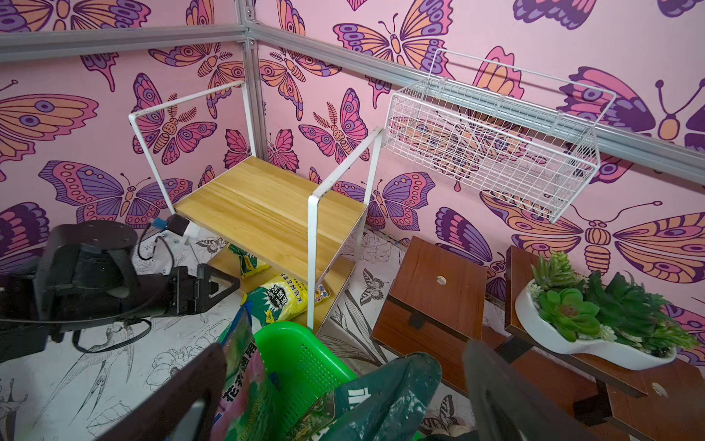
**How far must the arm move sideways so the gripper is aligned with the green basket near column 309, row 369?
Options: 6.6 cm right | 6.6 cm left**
6.6 cm left

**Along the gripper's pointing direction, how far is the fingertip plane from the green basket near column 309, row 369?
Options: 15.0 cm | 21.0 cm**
21.0 cm

